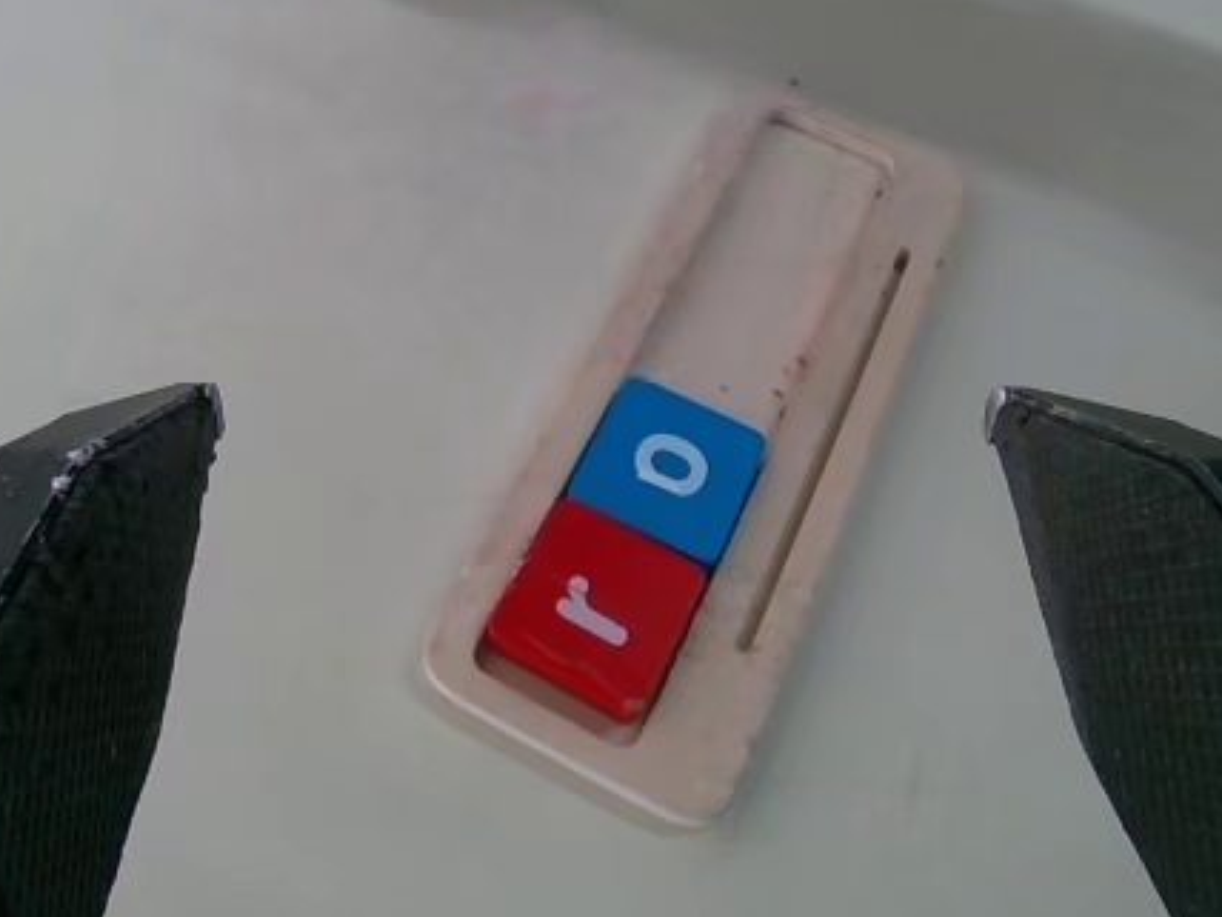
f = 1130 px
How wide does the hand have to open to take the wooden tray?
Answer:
2.4 inches
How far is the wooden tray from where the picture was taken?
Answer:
9.7 inches
